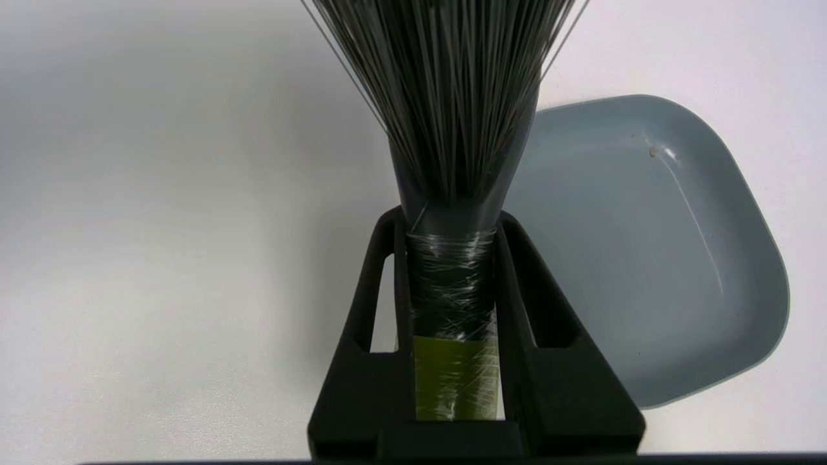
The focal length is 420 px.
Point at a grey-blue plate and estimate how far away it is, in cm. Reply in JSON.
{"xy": [630, 202], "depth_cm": 21.4}
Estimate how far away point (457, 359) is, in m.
0.105
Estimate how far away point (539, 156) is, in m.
0.207
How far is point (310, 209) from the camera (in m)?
0.180
